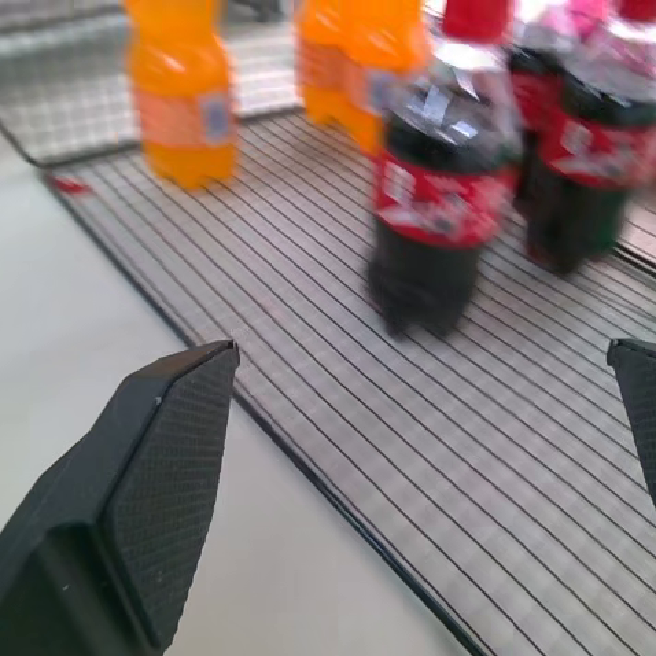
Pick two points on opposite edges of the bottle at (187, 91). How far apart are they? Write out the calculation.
Real span ≈ 5.5 cm
Edge pixels: (134, 97), (229, 88)
Span in pixels = √((229 − 134)² + (97 − 88)²) = 95 px
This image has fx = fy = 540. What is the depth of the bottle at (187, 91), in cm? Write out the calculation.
Depth = focal length × real span ÷ span in pixels = 540 × 5.5 ÷ 95 = 31.3 cm
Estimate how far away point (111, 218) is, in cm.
34.3
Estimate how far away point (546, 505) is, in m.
0.226
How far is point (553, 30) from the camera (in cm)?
29.2
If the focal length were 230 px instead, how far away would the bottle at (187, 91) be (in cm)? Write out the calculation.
Depth = focal length × real span ÷ span in pixels = 230 × 5.5 ÷ 95 = 13.3 cm
